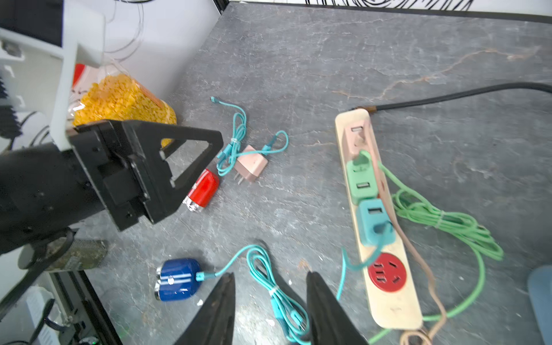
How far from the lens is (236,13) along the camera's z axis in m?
0.511

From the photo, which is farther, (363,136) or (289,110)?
(289,110)

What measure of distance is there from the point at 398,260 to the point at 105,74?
581mm

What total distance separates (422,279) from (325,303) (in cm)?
23.0

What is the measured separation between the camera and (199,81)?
47.7cm

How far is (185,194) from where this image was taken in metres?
0.155

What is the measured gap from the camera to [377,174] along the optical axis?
212 mm

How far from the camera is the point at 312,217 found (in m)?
0.286

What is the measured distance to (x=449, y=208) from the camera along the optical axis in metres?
0.235

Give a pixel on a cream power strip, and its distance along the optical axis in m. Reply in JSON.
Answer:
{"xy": [394, 301], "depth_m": 0.203}

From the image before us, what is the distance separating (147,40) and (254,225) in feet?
1.655

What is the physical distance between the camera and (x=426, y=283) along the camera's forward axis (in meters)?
0.221

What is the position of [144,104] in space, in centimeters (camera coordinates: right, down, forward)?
(-24.2, -12.1, 37.4)

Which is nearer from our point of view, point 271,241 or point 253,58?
point 271,241

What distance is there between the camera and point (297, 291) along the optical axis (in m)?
0.263

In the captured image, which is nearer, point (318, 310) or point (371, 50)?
point (318, 310)

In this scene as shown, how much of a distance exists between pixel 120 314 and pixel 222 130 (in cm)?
36.4

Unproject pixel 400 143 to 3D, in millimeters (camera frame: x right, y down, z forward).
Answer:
(188, -37, 277)
